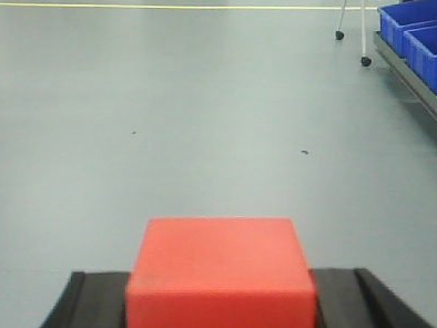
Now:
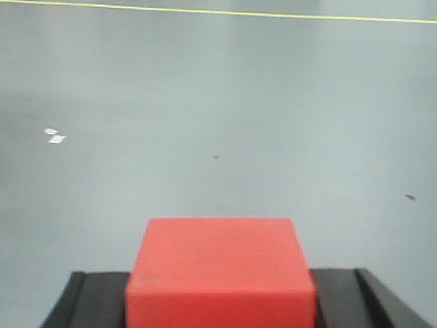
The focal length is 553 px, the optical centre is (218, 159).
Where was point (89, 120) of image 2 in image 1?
[12, 107]
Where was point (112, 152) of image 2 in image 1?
[39, 133]
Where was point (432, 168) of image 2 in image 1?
[325, 127]
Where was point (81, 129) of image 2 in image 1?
[5, 115]
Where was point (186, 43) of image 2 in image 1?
[100, 35]
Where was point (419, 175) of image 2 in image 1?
[315, 133]
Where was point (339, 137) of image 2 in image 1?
[247, 108]
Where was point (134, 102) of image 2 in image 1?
[55, 89]
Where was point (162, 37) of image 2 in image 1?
[76, 30]
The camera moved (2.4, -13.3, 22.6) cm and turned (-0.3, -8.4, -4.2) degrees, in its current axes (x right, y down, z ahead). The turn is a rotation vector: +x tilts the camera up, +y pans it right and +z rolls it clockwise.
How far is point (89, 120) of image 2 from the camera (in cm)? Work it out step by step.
Same point in image 1: (12, 107)
Lens distortion: small
With the camera's turn undone = (12, 107) rotated by (0.3, 8.4, 4.2) degrees = (104, 95)
Shift in y = 95 - 120 = -25 px
Pixels from centre = 95 - 159 = -64 px
Depth = (focal length × move down - pixels from centre × move ahead) / shift = (553 × (-13.3) - (-64) × 22.6) / (-25) = (-7354.9 - (-1446.4)) / (-25) = -5908.5 / (-25) = 236.3 cm
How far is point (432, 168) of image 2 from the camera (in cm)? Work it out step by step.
Same point in image 1: (325, 127)
Lens distortion: small
With the camera's turn undone = (325, 127) rotated by (0.3, 8.4, 4.2) degrees = (414, 134)
Shift in y = 134 - 168 = -34 px
Pixels from centre = 134 - 159 = -25 px
Depth = (focal length × move down - pixels from centre × move ahead) / shift = (553 × (-13.3) - (-25) × 22.6) / (-34) = (-7354.9 - (-565)) / (-34) = -6789.9 / (-34) = 199.7 cm
